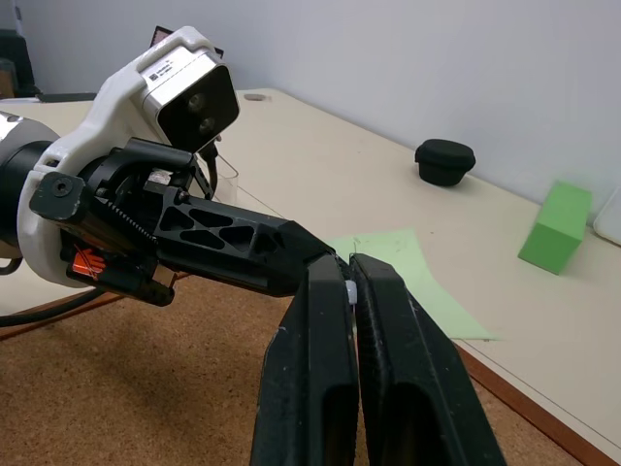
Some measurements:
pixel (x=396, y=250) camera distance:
0.418 metres
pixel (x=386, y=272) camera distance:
0.083 metres
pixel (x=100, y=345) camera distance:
0.243 metres
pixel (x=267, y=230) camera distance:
0.135 metres
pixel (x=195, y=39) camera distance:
0.161 metres
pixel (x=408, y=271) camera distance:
0.389 metres
